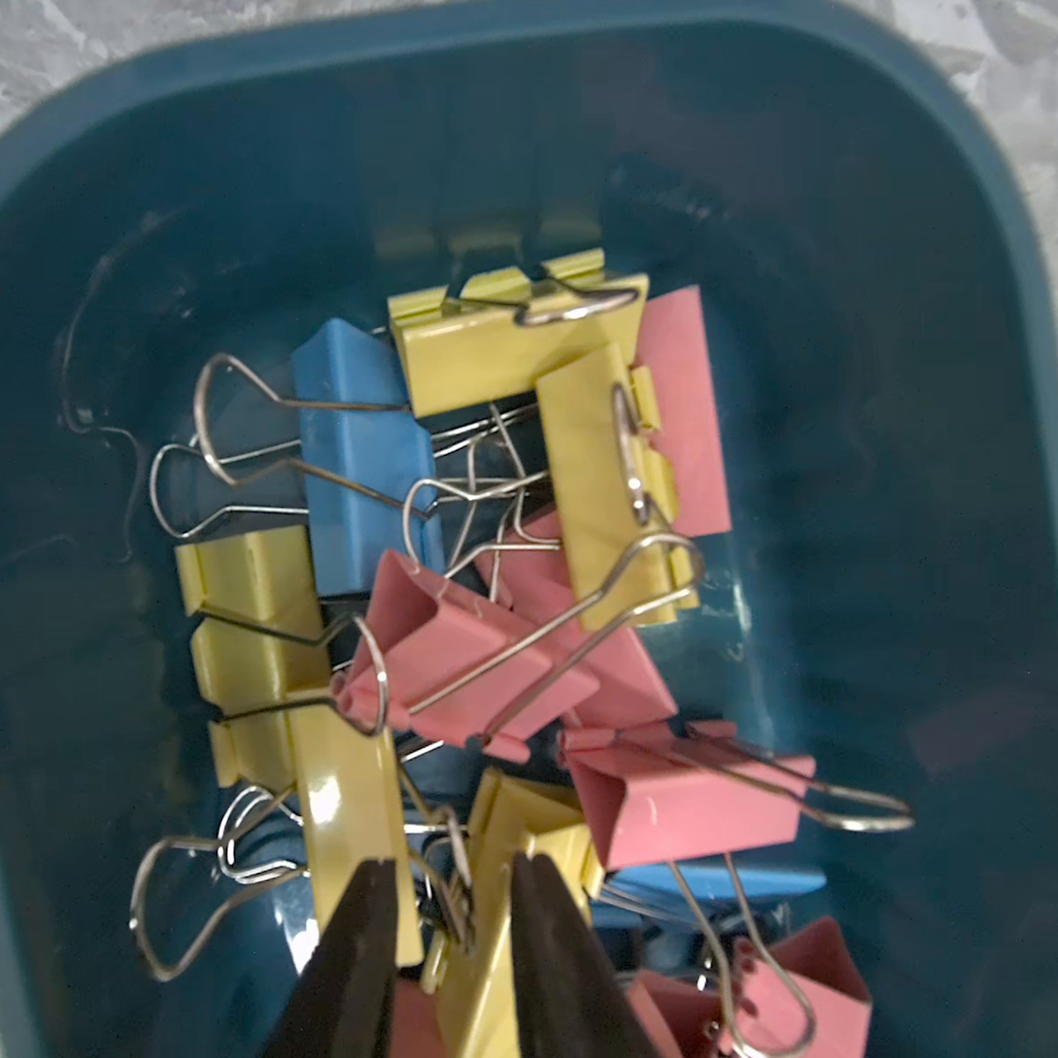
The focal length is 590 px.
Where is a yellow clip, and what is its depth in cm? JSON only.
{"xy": [477, 343], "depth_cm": 11.2}
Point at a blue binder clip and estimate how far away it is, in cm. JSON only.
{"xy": [371, 446], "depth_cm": 11.6}
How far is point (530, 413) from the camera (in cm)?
13.3
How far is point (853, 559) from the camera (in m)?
0.118
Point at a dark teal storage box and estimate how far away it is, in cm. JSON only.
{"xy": [248, 185], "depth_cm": 8.7}
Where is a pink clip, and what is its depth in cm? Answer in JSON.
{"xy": [671, 328], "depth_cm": 12.0}
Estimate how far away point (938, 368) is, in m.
0.095
